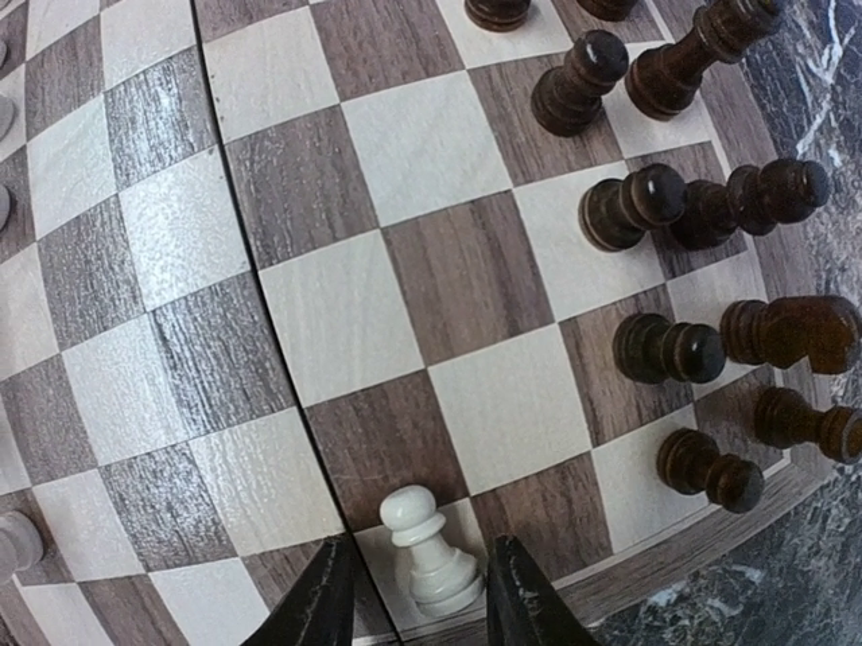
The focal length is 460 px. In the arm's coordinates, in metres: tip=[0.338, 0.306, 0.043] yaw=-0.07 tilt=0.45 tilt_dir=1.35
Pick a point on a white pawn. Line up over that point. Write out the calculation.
White pawn: at (447, 584)
Where the gripper would land: (419, 557)
Offset right in the image ≈ 0.005 m
Offset up in the image ≈ -0.003 m
Image right, in the arm's axes = (cos(yaw), sin(yaw)) = (cos(-0.07), sin(-0.07)) = (0.998, -0.070)
Image up, in the arm's axes = (-sin(yaw), cos(yaw)) = (0.070, 0.998)
Move = offset right * image right + offset up * image up = 0.005 * (0.998, -0.070) + (-0.003) * (0.070, 0.998) = (0.005, -0.003) m
Target = tip + move = (0.338, 0.306) + (0.005, -0.003) = (0.343, 0.303) m
Length of the move = sqrt(0.005^2 + (-0.003)^2) = 0.006 m
Lined up before the move (within 0.02 m)? 0.006 < 0.02, so yes
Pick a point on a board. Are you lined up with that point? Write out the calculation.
Board: at (318, 295)
Where the gripper would land: (419, 557)
Offset right in the image ≈ -0.021 m
Offset up in the image ≈ 0.058 m
Image right, in the arm's axes = (cos(yaw), sin(yaw)) = (cos(-0.07), sin(-0.07)) = (0.998, -0.070)
Image up, in the arm's axes = (-sin(yaw), cos(yaw)) = (0.070, 0.998)
Move = offset right * image right + offset up * image up = -0.021 * (0.998, -0.070) + 0.058 * (0.070, 0.998) = (-0.017, 0.059) m
Target = tip + move = (0.338, 0.306) + (-0.017, 0.059) = (0.321, 0.365) m
Length of the move = sqrt((-0.017)^2 + 0.059^2) = 0.061 m
Lined up (within 0.02 m)? 0.061 >= 0.02, so no
